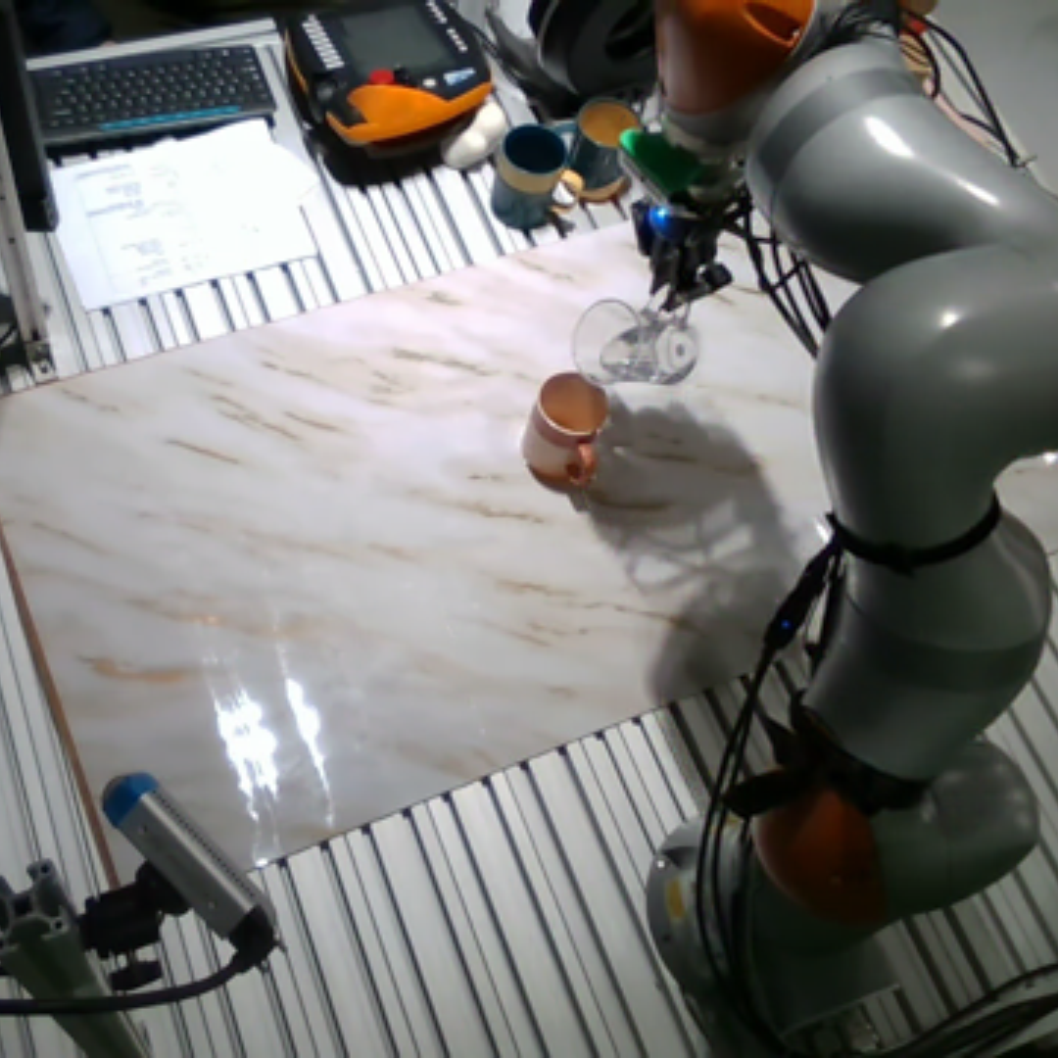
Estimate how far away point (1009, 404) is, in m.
0.78
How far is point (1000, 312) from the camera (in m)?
0.77
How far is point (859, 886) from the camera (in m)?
0.96
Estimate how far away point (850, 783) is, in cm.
93.7
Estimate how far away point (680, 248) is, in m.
1.30
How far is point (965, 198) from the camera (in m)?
0.86
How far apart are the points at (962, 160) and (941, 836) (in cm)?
47.0
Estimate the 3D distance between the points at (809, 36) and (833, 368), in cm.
36.4
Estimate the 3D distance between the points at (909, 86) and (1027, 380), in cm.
25.6
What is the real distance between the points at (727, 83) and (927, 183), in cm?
24.5
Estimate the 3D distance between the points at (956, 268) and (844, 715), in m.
0.32
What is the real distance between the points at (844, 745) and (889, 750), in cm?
3.0
